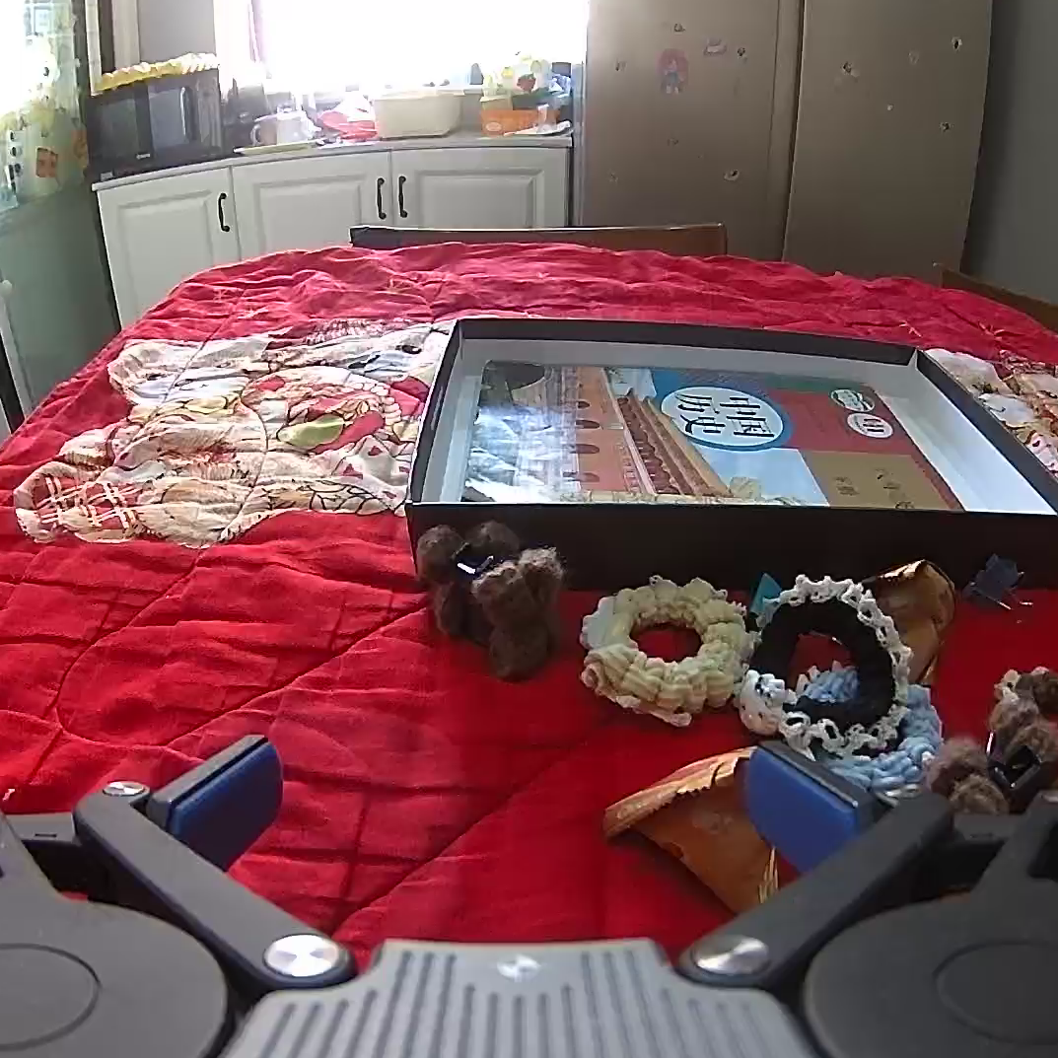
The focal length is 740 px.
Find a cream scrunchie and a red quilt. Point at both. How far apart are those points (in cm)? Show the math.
Cream scrunchie: at (668, 690), depth ≈ 23.0 cm
Red quilt: at (22, 669), depth ≈ 25.1 cm
Offset across the image ≈ 25.3 cm
Depth offset = 25.1 - 23.0 = 2.1 cm
Distance = √(offset across the image² + depth offset²) = √(25.3² + 2.1²) = 25.4 cm
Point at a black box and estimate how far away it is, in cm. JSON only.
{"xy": [948, 446], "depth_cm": 38.5}
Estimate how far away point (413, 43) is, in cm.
179.9
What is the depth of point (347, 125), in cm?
172.7
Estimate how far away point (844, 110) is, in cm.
120.8
